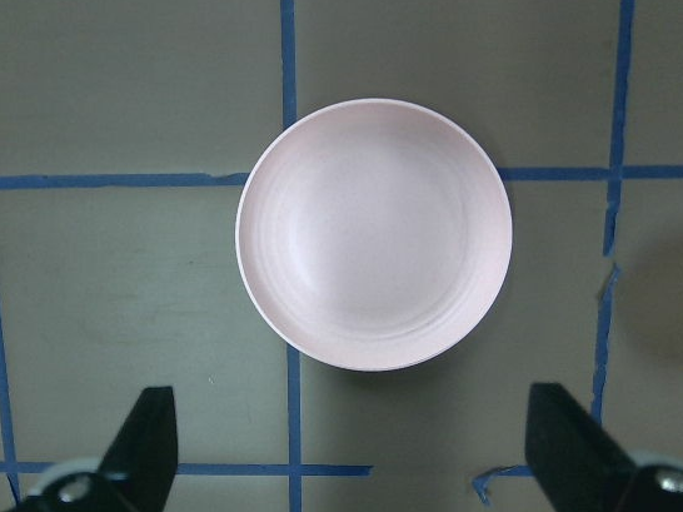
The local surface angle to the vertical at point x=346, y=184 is 88 degrees.
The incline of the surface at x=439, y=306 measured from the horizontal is 21 degrees.
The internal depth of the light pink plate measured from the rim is 23 millimeters.
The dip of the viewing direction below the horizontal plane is 81 degrees.
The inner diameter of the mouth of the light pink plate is 187 millimeters.
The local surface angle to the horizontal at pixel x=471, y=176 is 42 degrees.
